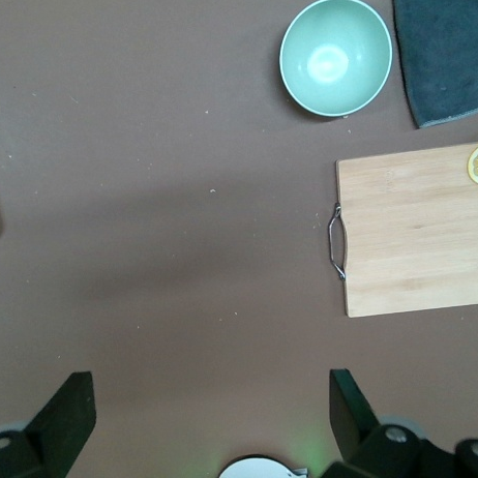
Edge to edge, the green bowl spans 13.2 cm.
The z-distance from the camera to the green bowl is 50.8 cm.
The estimated depth of the wooden cutting board from the camera is 56.5 cm.
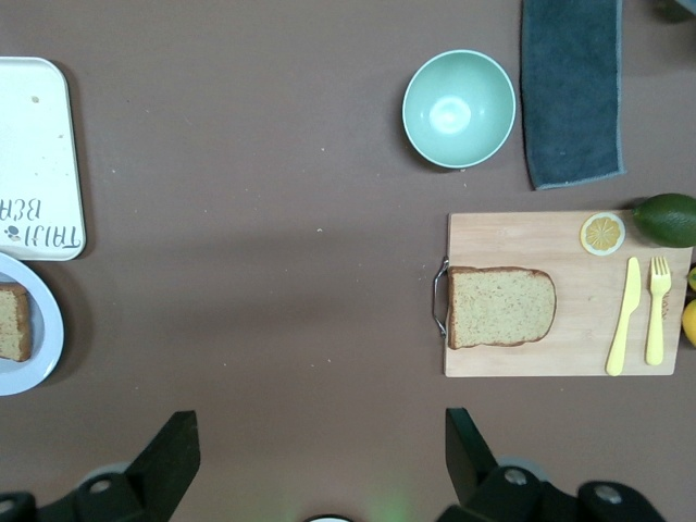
Edge to edge, the lemon slice seen at (603, 233) spans 6.0 cm.
The z-distance from the camera to the lemon slice seen at (603, 233) is 55.9 cm.
The estimated depth of the cutting board from the camera is 56.5 cm.
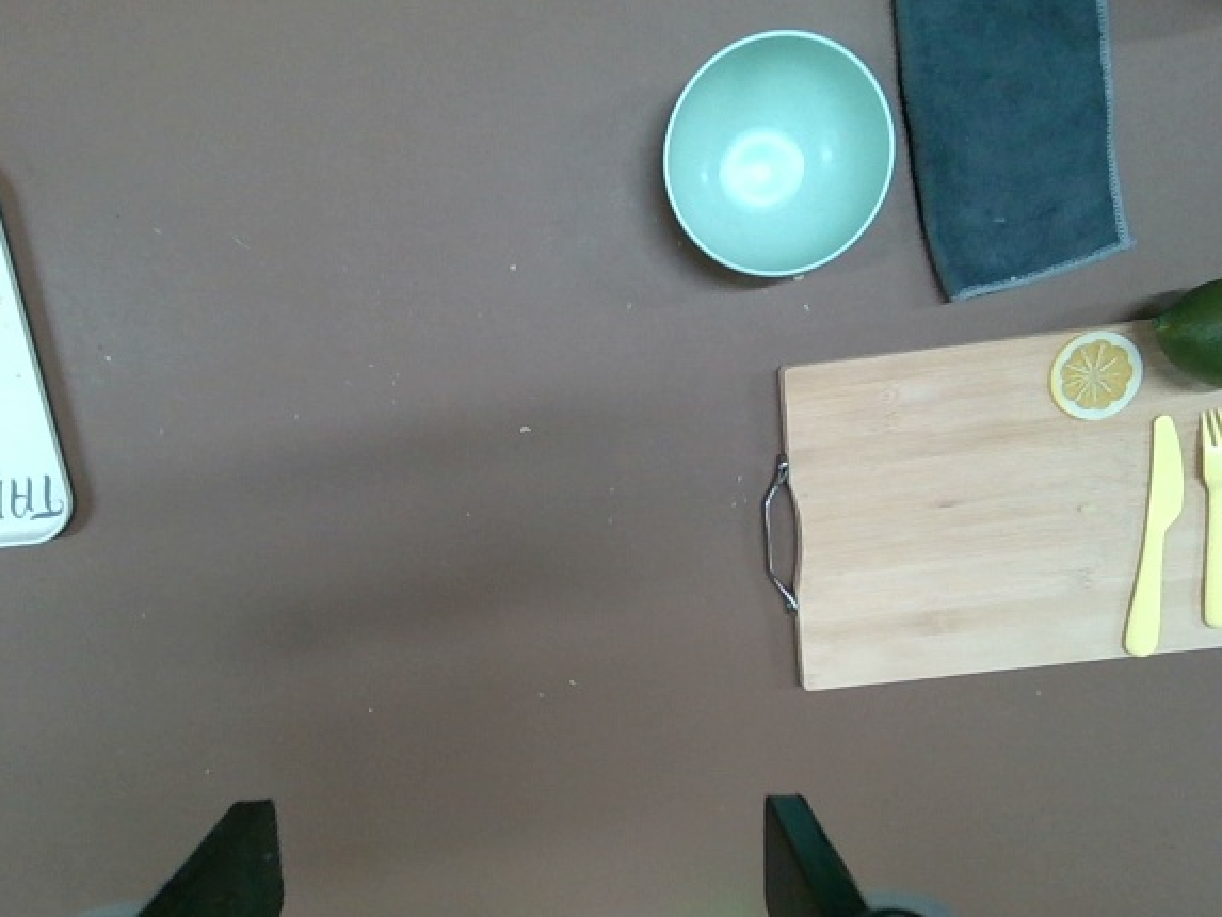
The z-distance from the camera to the green bowl is 50.9 cm.
The estimated depth of the wooden cutting board from the camera is 56.6 cm.
